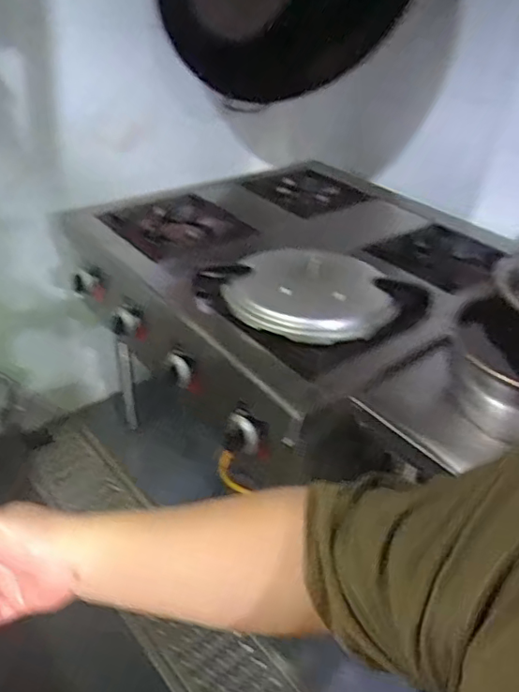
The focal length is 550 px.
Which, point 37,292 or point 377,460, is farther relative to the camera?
point 37,292

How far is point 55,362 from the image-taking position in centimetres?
181.9

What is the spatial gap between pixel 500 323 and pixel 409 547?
67.4 centimetres

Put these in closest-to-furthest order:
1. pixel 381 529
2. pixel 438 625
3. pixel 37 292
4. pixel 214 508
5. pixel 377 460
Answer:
pixel 438 625 < pixel 381 529 < pixel 214 508 < pixel 377 460 < pixel 37 292

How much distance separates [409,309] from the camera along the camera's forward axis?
109.7cm

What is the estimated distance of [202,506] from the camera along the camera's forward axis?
0.406 m

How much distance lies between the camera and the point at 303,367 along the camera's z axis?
953 mm

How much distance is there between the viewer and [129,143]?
6.353 ft

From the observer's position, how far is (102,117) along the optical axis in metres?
1.842

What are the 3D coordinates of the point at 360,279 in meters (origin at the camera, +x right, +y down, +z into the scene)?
(0.205, -0.135, 1.131)

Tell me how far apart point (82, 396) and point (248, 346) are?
113.6 centimetres

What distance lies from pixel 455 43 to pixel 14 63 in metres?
1.035

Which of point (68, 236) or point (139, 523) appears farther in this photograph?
point (68, 236)

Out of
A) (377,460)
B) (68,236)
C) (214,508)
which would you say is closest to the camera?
(214,508)

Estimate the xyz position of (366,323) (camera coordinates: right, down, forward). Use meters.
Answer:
(0.201, -0.043, 1.037)

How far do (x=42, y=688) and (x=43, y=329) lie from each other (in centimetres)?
97.3

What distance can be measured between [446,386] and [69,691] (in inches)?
41.19

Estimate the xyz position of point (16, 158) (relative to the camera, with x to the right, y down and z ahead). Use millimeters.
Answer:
(-611, -470, 1393)

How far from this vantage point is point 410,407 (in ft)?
3.010

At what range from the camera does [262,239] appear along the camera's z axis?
4.671 feet

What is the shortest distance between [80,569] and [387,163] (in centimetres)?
218.3

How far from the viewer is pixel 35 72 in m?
1.327

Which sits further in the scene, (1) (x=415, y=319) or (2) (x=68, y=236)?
(2) (x=68, y=236)
